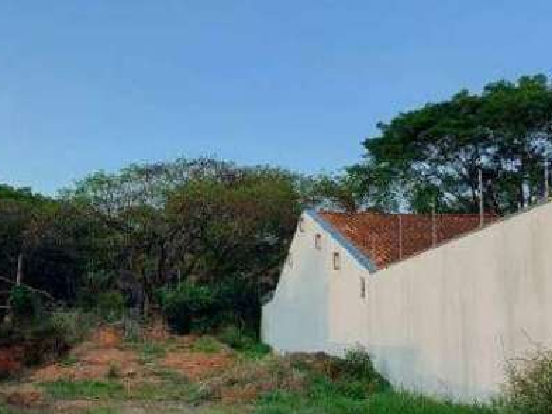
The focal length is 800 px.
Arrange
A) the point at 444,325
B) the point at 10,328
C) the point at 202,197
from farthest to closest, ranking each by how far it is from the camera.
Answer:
the point at 202,197
the point at 10,328
the point at 444,325

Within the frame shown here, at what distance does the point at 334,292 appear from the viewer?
17.7 m

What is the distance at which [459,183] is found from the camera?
25212 millimetres

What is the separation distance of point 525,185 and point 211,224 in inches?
376

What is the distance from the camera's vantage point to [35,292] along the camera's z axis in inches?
873

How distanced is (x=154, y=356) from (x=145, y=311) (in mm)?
6804

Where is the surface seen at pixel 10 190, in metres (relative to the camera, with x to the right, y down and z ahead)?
(-9.73, -0.60, 28.91)

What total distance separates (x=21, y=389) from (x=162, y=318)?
1133 centimetres

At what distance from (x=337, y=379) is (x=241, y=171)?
560 inches

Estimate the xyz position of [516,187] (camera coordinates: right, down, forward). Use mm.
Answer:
(6705, -524, 23212)

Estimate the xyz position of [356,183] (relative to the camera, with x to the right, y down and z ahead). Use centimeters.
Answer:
(271, -78, 2743)

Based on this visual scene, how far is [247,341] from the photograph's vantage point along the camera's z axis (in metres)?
24.7

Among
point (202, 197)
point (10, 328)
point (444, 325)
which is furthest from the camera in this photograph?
point (202, 197)

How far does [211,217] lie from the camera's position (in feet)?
84.6

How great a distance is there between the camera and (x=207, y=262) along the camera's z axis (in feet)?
91.2

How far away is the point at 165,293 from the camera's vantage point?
83.6 ft

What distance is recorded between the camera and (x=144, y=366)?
60.2ft

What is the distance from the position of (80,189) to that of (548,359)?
67.8 feet

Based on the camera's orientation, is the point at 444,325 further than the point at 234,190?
No

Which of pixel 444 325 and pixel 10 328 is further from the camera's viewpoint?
pixel 10 328

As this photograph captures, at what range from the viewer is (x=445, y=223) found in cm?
1900

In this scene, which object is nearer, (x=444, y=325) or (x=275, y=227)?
(x=444, y=325)

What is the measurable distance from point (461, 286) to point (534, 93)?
1361 centimetres
